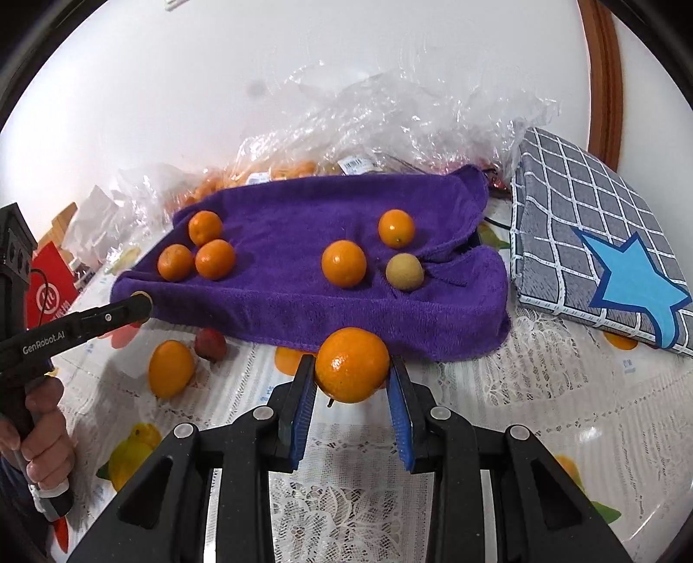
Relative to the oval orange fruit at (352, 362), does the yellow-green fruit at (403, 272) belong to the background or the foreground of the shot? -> the background
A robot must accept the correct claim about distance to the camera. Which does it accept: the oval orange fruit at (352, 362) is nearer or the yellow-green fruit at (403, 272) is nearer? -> the oval orange fruit is nearer
